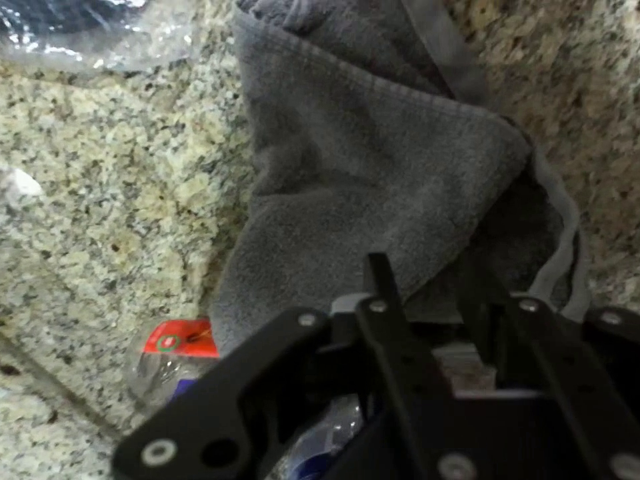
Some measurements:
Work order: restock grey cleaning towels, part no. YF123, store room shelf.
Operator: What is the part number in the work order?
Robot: The part number is YF123.
Operator: Is distance camera to the spot at pixel x=219, y=223 smaller than 18 cm? (yes/no)
Robot: no
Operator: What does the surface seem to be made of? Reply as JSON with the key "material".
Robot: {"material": "speckled stone, like granite"}
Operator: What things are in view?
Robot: In view are a grey cloth, clear plastic items, one with a red-orange label, a speckled stone surface and a black gripper.
Operator: Compute the depth of the speckled stone table seen at x=131, y=173 in camera coordinates. I need it in centimetres.
Robot: 36.4 cm
Operator: Give the depth of the spot at pixel x=379, y=197 relative to the camera. I need it in centimetres.
Robot: 29.3 cm
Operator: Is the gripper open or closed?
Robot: Hard to tell
Operator: depth from camera for the spot at pixel x=205, y=430
I need it in centimetres.
Robot: 8.7 cm
